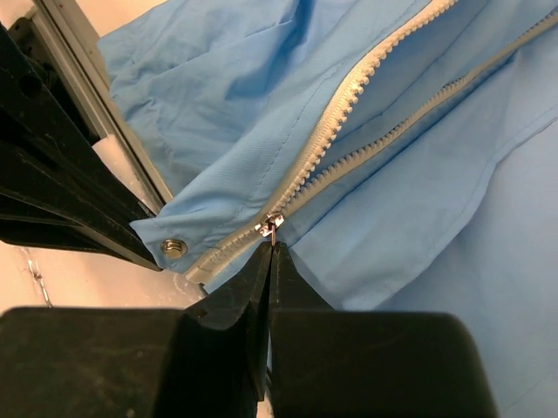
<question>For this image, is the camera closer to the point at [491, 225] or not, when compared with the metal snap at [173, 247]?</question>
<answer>No</answer>
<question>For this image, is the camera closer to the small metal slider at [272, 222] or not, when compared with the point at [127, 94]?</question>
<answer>Yes</answer>
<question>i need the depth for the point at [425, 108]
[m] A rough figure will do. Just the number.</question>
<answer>0.18</answer>
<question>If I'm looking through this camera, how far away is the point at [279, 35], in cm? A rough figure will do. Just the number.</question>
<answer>24</answer>
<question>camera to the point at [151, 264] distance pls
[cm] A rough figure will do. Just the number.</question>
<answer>15</answer>
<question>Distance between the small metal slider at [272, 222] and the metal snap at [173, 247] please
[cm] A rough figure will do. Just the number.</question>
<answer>4</answer>
